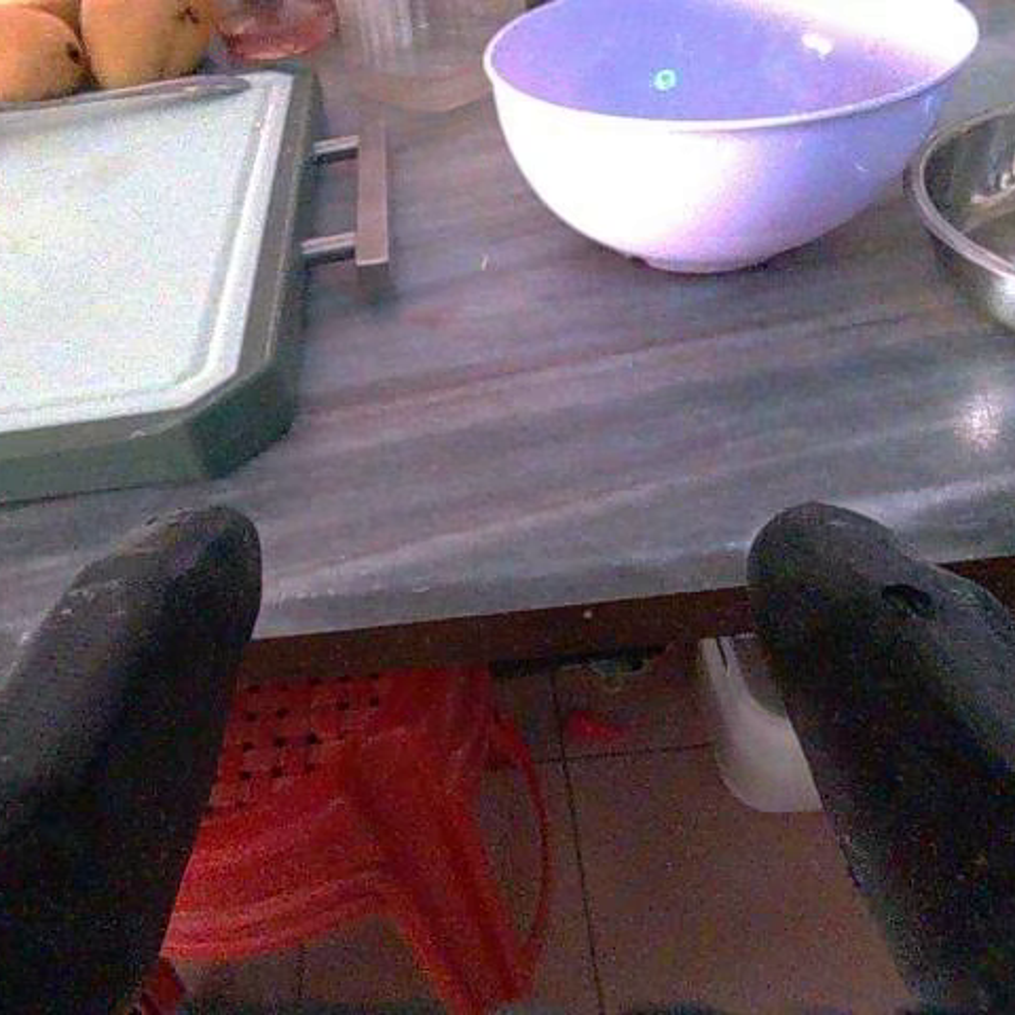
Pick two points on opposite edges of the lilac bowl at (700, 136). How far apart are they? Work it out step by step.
Physical span ≈ 11.4 cm
Edges: (506, 136), (925, 136)
Apparent span = 925 − 506 = 419 px
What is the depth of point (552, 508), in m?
0.212
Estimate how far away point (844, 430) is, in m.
0.218
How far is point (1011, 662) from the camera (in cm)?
6.8
